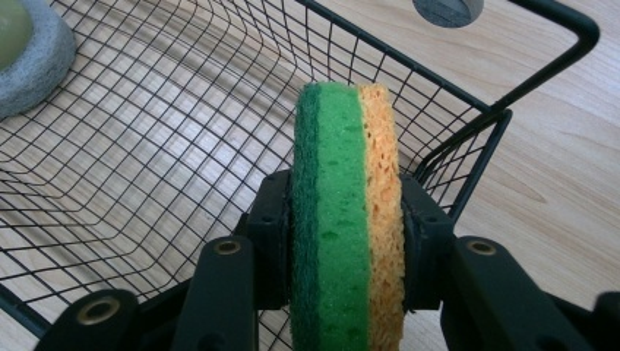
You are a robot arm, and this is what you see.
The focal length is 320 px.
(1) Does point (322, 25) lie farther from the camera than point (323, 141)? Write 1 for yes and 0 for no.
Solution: 1
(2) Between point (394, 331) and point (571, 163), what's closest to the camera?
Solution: Point (394, 331).
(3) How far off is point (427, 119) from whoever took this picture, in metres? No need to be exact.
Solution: Around 0.19 meters.
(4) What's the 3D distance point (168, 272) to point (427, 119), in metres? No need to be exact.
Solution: Around 0.17 meters.
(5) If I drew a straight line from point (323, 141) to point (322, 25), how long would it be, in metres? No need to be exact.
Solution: Around 0.16 meters.
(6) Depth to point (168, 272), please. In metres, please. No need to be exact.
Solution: Around 0.17 meters.
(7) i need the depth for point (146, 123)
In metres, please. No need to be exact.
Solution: Around 0.19 meters.
